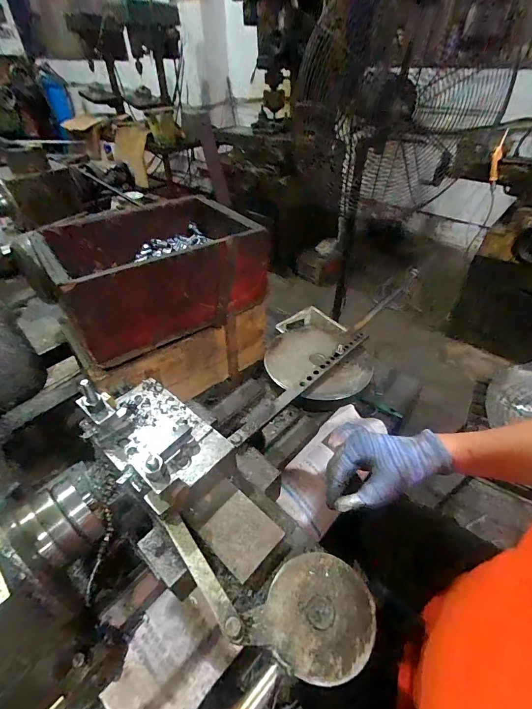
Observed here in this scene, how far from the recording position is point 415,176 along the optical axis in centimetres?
174.5

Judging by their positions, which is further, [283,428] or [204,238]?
[204,238]

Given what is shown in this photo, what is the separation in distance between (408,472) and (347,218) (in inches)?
79.76

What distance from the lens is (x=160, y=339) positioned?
0.609 m

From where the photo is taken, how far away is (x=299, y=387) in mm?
566

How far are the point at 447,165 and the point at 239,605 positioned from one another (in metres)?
1.981

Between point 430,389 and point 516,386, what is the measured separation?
0.646m

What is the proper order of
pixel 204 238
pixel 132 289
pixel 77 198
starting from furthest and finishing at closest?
pixel 77 198, pixel 204 238, pixel 132 289

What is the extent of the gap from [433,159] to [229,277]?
1509 millimetres

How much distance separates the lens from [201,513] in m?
0.412

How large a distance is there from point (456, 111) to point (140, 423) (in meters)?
1.457

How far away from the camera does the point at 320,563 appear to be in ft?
1.176

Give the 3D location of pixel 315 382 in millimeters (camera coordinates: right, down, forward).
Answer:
(82, 46, 577)

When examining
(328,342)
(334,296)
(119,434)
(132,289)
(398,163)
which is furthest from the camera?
(334,296)

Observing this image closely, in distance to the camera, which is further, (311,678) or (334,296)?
(334,296)

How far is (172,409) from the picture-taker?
0.474 m

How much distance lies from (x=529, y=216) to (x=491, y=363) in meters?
0.737

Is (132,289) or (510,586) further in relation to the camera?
(132,289)

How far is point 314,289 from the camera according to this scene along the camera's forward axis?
7.954ft

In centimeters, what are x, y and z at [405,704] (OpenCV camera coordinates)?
(15.0, 37.7, 37.9)

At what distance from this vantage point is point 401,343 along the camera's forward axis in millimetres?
2049

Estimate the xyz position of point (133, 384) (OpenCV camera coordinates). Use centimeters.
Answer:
(-23.1, 5.2, 61.0)

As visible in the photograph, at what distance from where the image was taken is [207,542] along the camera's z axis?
38.9cm
